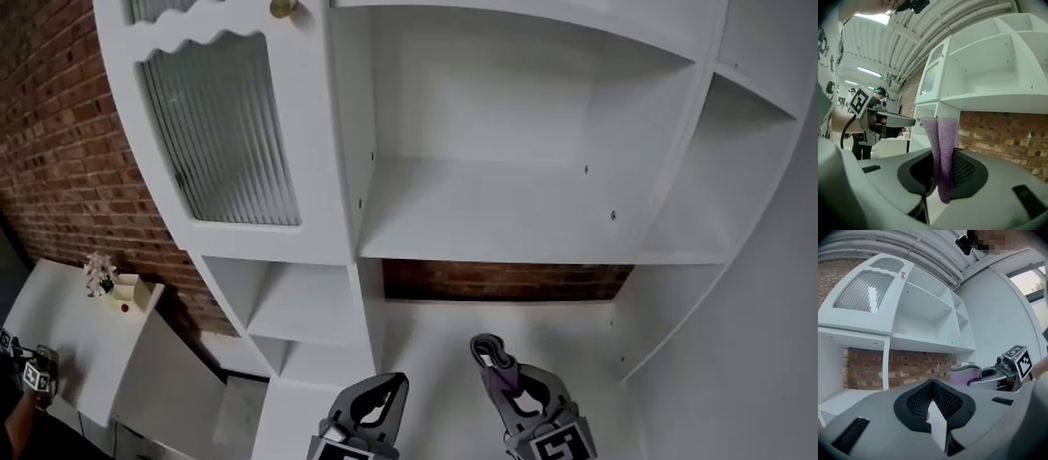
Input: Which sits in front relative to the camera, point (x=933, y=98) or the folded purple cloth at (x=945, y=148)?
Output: folded purple cloth at (x=945, y=148)
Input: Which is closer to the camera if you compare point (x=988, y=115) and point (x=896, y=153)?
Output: point (x=988, y=115)
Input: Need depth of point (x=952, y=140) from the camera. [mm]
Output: 89
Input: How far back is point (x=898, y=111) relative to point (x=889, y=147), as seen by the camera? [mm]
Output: 1444
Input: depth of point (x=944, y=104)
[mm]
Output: 367
